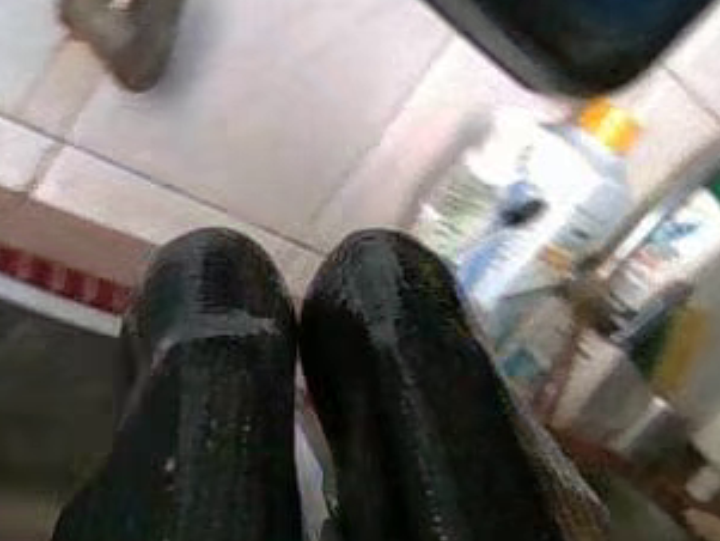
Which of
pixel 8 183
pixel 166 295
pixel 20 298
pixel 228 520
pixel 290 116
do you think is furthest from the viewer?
pixel 290 116

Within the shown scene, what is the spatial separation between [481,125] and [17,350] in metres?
0.35

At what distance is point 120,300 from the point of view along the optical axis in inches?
18.81

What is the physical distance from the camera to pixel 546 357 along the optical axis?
0.80 metres

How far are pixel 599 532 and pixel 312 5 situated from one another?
493 millimetres

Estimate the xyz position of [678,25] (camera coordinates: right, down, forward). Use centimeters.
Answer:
(19.6, -15.4, 62.2)

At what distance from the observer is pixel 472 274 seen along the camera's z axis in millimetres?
576

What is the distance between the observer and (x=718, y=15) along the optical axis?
0.71 metres

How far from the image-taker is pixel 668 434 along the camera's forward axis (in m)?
0.91

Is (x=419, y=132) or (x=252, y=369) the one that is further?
(x=419, y=132)

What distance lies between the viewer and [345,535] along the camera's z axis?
0.07 metres

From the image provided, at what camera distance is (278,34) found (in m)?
0.53

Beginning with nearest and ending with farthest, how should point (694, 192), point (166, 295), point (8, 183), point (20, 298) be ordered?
point (166, 295), point (20, 298), point (8, 183), point (694, 192)

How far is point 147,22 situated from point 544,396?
0.49 meters

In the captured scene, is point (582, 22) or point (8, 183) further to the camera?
point (582, 22)

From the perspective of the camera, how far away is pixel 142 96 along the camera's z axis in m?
0.51

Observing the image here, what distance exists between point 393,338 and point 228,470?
18 millimetres

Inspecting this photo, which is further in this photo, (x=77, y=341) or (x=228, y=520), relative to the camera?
(x=77, y=341)

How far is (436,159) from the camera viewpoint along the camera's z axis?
25.75 inches

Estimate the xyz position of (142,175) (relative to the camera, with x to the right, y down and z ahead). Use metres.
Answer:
(-0.124, -0.054, 0.535)

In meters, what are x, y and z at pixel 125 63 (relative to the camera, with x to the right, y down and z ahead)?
(-0.104, -0.092, 0.413)

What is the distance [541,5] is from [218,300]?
515 millimetres

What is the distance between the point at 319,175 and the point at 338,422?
533 millimetres
